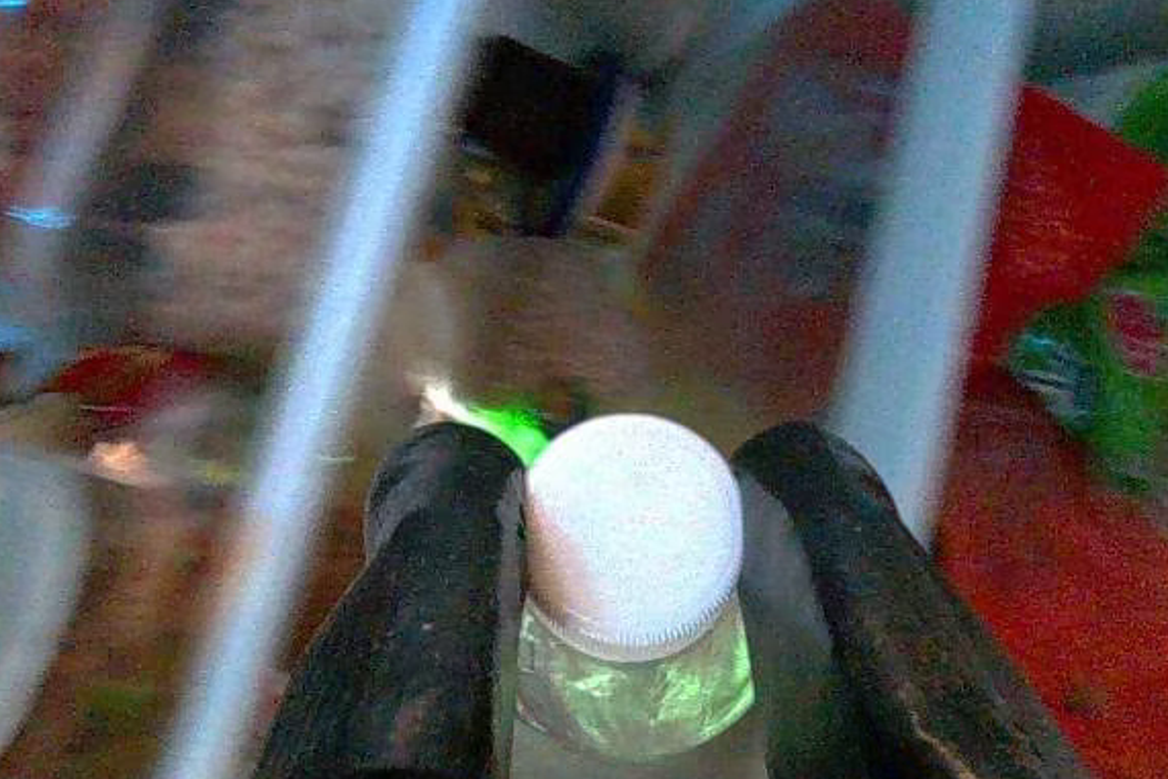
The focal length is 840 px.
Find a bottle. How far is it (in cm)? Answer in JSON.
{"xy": [633, 655], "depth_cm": 9.0}
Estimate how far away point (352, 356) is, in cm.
18.0
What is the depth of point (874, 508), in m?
0.08
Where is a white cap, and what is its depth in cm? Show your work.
Position in the image: (633, 501)
Edges: (635, 416), (635, 661)
Size in pixels = 661 - 416 = 245 px
True size ≈ 2.7 cm
Distance from the camera = focal length * true size / size in pixels = 840 * 2.7 / 245 = 9.3 cm
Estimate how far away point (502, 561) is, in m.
0.07
